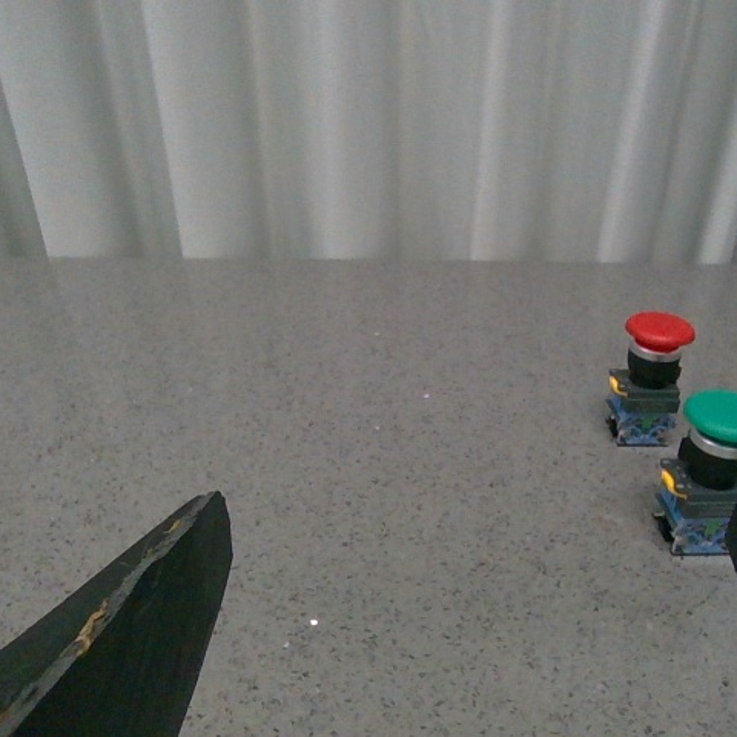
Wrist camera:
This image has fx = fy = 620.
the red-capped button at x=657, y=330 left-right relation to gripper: right
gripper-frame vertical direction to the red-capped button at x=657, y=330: down
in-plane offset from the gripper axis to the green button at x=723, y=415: 12.9 centimetres to the right / 8.1 centimetres down
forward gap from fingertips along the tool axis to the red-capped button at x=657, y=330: 23.3 centimetres
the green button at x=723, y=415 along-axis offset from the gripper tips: 14.8 centimetres
